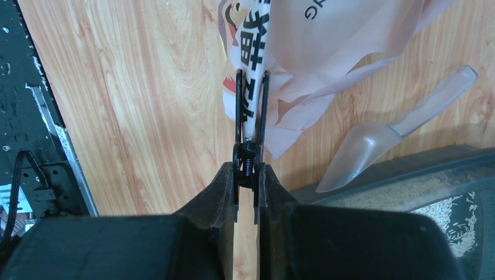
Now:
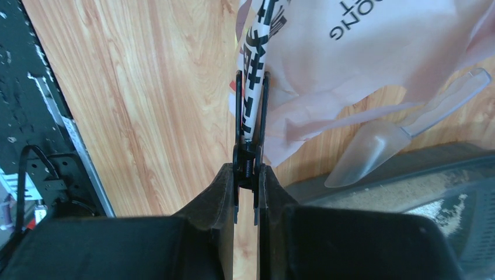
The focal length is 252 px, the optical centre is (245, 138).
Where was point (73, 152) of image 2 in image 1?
[64, 161]
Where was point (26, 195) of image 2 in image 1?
[18, 207]
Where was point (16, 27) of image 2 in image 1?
[17, 40]
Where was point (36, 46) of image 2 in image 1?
[34, 58]
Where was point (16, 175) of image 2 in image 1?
[9, 186]
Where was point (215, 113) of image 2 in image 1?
[201, 119]
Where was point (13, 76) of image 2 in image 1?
[12, 86]
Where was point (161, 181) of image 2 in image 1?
[151, 191]
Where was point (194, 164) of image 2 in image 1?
[183, 173]
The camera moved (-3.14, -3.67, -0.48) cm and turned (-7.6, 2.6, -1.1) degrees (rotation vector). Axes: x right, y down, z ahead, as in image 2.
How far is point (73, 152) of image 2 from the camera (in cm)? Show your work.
In image 1: (64, 161)
Lens distortion: small
Corrected for the turn = (64, 161) rotated by (7.6, -2.6, 1.1) degrees = (46, 124)
Disparity in y = 124 - 152 = -28 px
Pixels from centre = 124 - 138 = -14 px
Depth = (focal length * move down - pixels from centre * move ahead) / disparity = (252 * (-3.67) - (-14) * (-0.48)) / (-28) = (-924.84 - 6.72) / (-28) = -931.56 / (-28) = 33.3 cm
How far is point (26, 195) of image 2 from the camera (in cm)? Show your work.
In image 1: (18, 207)
Lens distortion: small
Corrected for the turn = (18, 207) rotated by (7.6, -2.6, 1.1) degrees = (2, 170)
Disparity in y = 170 - 195 = -25 px
Pixels from centre = 170 - 138 = 32 px
Depth = (focal length * move down - pixels from centre * move ahead) / disparity = (252 * (-3.67) - 32 * (-0.48)) / (-25) = (-924.84 - (-15.36)) / (-25) = -909.48 / (-25) = 36.4 cm
